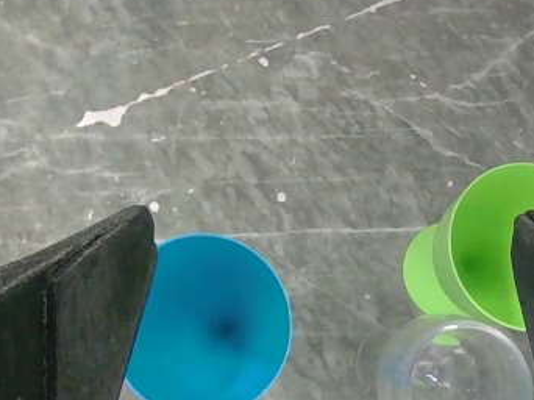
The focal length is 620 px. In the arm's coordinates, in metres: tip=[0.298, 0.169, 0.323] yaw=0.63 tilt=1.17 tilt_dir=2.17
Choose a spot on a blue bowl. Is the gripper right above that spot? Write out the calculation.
Blue bowl: pixel (211, 347)
Spot straight below the gripper: (318, 291)
Error right in the image: about -0.070 m
Error up in the image: about -0.038 m
Image right, in the arm's axes = (cos(yaw), sin(yaw)) = (cos(0.63), sin(0.63)) = (0.808, 0.589)
Image up, in the arm's axes = (-sin(yaw), cos(yaw)) = (-0.589, 0.808)
Move = error right * image right + error up * image up = -0.070 * (0.808, 0.589) + (-0.038) * (-0.589, 0.808) = (-0.034, -0.072) m
Goal = tip + move = (0.298, 0.169) + (-0.034, -0.072) = (0.264, 0.097) m
Distance to move = sqrt((-0.034)^2 + (-0.072)^2) = 0.080 m
Lined up (within 0.02 m)? 0.080 >= 0.02, so no
